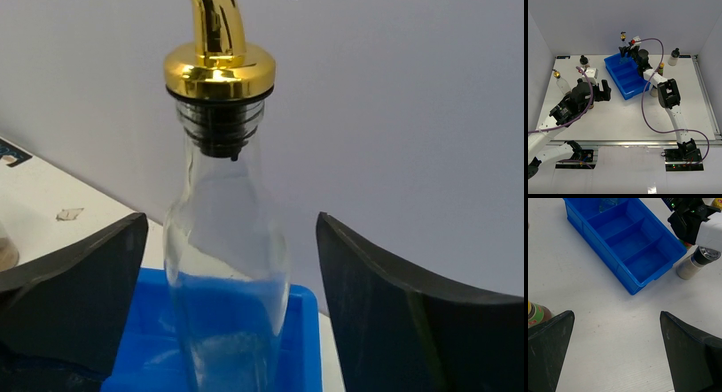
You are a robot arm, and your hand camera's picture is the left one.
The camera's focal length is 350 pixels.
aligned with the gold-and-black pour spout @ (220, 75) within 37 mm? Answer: No.
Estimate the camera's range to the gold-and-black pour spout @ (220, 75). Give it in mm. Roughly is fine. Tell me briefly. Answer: The distance from the camera to the gold-and-black pour spout @ (220, 75) is 99 mm.
